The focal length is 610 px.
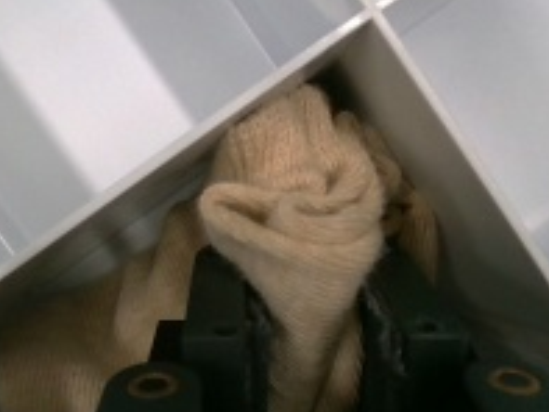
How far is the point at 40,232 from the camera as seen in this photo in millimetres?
125

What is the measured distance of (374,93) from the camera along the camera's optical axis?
74 mm

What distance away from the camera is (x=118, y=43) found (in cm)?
12.6

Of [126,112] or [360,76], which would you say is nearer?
[360,76]

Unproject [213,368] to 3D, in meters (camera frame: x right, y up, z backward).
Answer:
(-0.007, -0.019, -0.069)

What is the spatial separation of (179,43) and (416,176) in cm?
6.7

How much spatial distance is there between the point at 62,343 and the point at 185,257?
2.2cm

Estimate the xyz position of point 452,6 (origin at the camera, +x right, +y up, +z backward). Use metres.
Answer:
(0.038, 0.042, -0.133)

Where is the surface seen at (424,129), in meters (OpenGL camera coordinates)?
(0.017, 0.009, -0.072)

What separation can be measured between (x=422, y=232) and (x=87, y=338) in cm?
5.2

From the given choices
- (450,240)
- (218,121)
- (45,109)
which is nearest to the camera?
(218,121)

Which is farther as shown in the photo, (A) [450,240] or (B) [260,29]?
(B) [260,29]

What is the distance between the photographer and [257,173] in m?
0.07

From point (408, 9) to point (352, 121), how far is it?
0.06m

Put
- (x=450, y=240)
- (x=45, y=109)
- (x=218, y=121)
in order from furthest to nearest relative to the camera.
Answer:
(x=45, y=109) → (x=450, y=240) → (x=218, y=121)

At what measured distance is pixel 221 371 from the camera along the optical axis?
69 mm

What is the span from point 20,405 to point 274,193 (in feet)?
0.16

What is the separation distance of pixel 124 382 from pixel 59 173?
7.2cm

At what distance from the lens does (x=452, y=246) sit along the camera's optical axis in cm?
8.7

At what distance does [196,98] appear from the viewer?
0.419 ft

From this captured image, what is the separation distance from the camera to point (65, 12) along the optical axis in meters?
0.12

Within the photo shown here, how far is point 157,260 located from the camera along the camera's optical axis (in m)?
0.09

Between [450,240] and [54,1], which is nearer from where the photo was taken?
[450,240]
